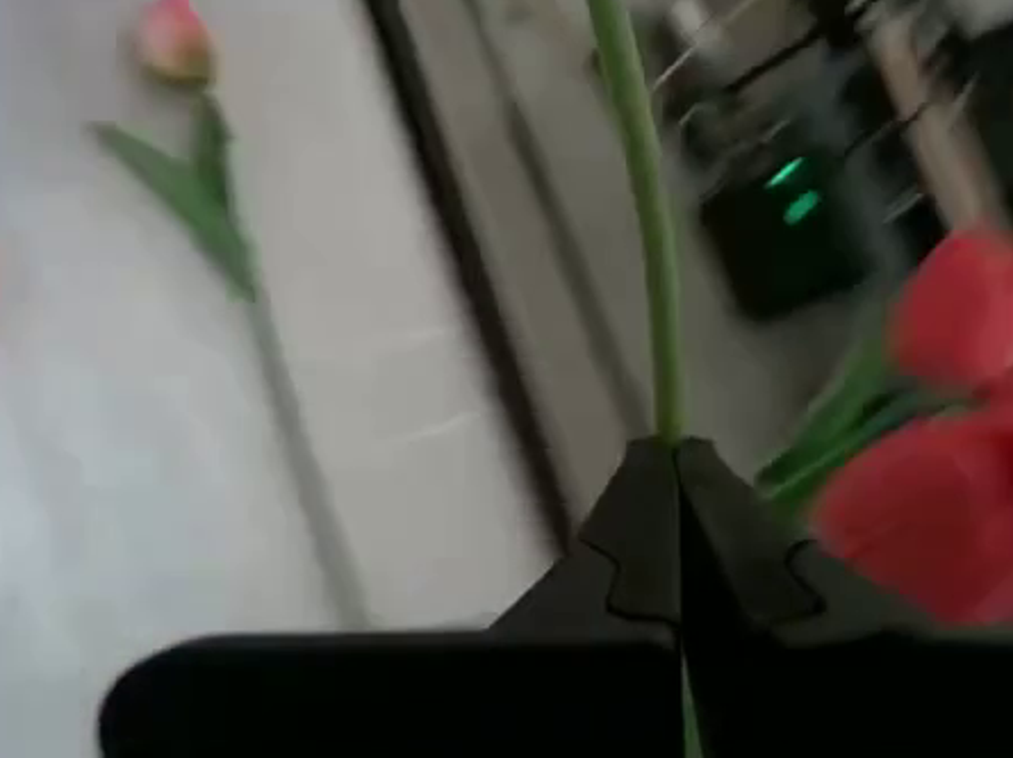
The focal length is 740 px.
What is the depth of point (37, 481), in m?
0.278
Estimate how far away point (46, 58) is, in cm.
33.3
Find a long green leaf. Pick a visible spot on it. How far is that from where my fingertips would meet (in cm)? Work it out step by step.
Where the fingertips would meet: at (673, 477), depth ≈ 10.9 cm
Long green leaf: at (162, 169), depth ≈ 35.4 cm
Ahead = object depth − fingertip depth = 35.4 − 10.9 = 24.5 cm
Right of the fingertips ≈ -22.4 cm
Down from the fingertips ≈ -10.7 cm
Distance = √(ahead² + right² + down²) = √(24.5² + (-22.4)² + (-10.7)²) = 34.9 cm
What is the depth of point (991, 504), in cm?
13.5
